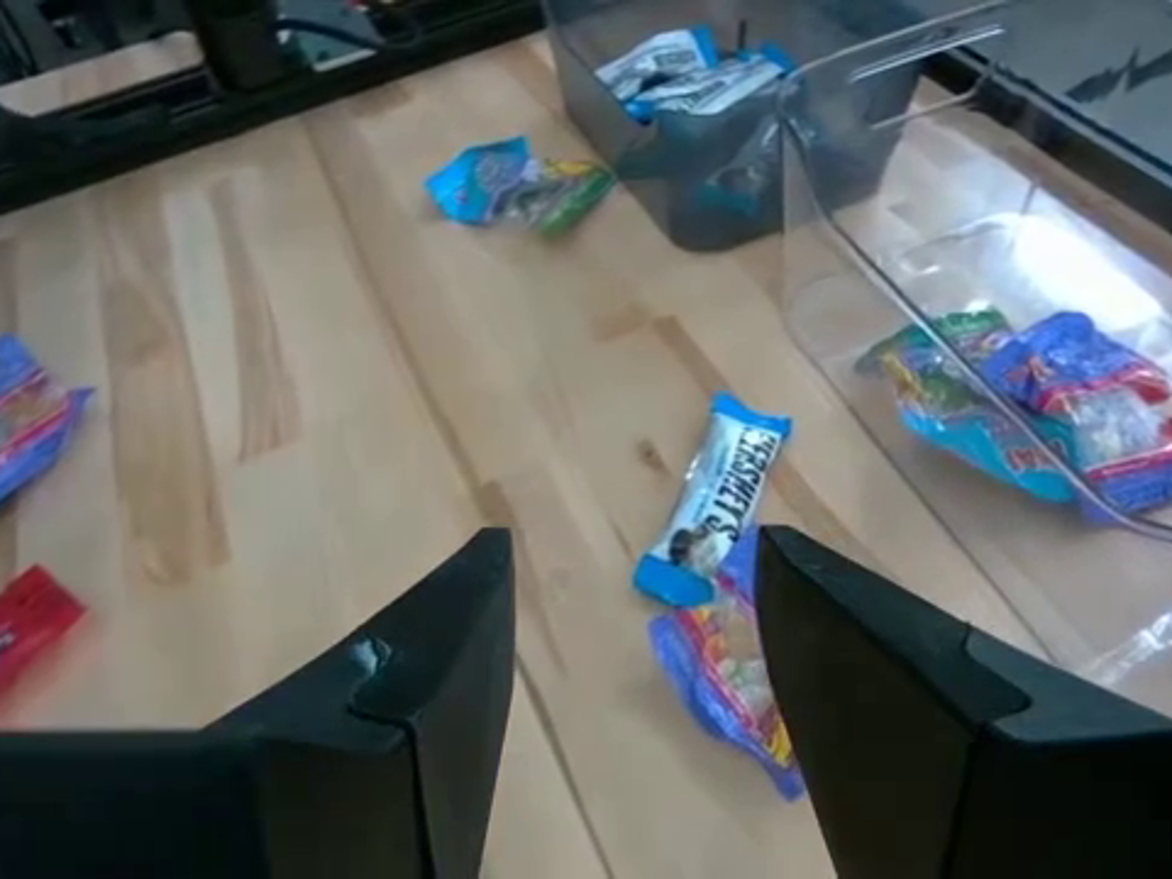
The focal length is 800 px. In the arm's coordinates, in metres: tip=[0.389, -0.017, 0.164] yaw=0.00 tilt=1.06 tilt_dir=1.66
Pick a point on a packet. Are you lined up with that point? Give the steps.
Packet: at (721, 491)
Spot straight below the gripper: (700, 853)
Gap right in the picture ~ 0.019 m
Gap up in the picture ~ 0.119 m
Picture right, in the arm's axes = (cos(yaw), sin(yaw)) = (cos(0.00), sin(0.00)) = (1.000, 0.000)
Picture up, in the arm's axes = (-sin(yaw), cos(yaw)) = (0.000, 1.000)
Move = gap right * picture right + gap up * picture up = 0.019 * (1.000, 0.000) + 0.119 * (0.000, 1.000) = (0.019, 0.119) m
Goal = tip + move = (0.389, -0.017) + (0.019, 0.119) = (0.408, 0.102) m
Length of the move = sqrt(0.019**2 + 0.119**2) = 0.121 m
Lined up (within 0.02 m)? 0.121 >= 0.02, so no
